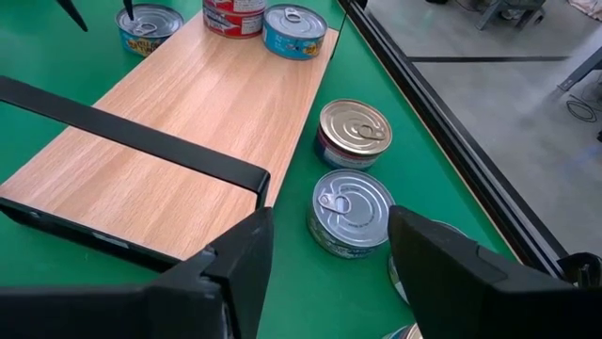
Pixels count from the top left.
> To bring the dark bar and the gripper together by moving only the dark bar, which way should it go in the camera view: left or right? Return JSON.
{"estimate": "right"}
> Which vertical edge of the frame is the closest one to the dark bar, left or right? Return JSON.
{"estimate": "left"}
